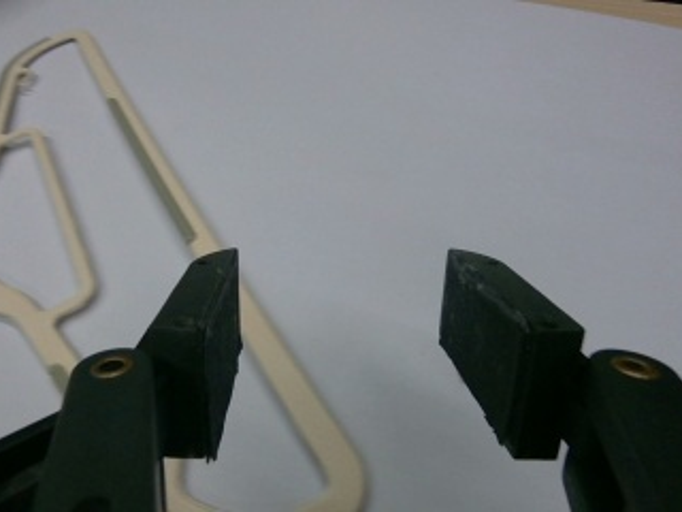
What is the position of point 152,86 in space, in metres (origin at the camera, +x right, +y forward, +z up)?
(-0.136, 0.323, 0.122)

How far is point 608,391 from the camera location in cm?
6.5

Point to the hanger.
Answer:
(52, 214)

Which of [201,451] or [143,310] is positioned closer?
[201,451]

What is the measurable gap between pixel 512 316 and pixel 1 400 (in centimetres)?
19.7

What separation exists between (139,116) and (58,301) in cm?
15.0

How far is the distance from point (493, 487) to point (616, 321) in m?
0.09

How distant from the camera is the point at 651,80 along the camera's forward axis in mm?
316

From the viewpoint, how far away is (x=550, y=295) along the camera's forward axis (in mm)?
208

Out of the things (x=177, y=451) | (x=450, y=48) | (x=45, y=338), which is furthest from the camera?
(x=450, y=48)

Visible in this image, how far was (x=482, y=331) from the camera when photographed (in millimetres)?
86

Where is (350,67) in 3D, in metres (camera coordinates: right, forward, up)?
(0.006, 0.333, 0.135)

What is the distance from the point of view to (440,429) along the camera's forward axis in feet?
0.56

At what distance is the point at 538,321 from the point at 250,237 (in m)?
0.17

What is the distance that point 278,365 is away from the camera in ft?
0.61

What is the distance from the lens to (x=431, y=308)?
8.00 inches

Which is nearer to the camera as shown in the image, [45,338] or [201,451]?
[201,451]

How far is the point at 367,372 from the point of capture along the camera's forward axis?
184 mm
